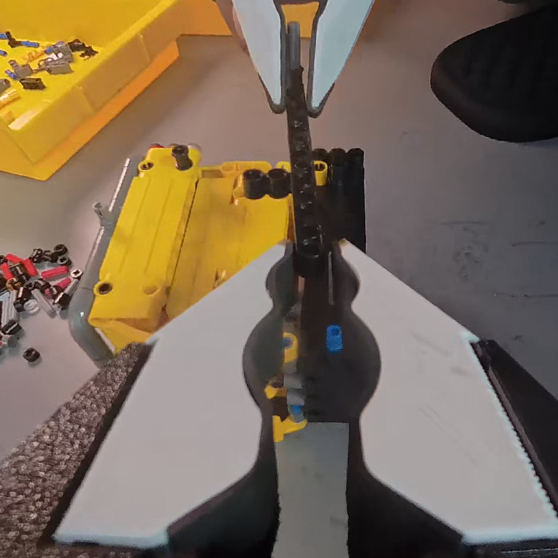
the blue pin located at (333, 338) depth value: 7 in
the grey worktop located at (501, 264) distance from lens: 10 in
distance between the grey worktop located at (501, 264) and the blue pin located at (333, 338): 6 in
